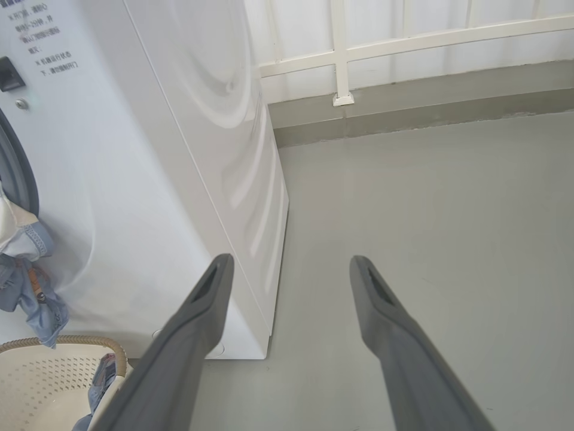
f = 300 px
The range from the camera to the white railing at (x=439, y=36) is 30.4 inches.
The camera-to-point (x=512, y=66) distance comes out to 34.9 inches.
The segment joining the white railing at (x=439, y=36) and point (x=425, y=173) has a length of 15.9 inches.
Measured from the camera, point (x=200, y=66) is 11.2 inches away.
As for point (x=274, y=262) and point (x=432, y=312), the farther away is point (x=274, y=262).
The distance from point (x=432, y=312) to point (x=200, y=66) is 18.1 inches.
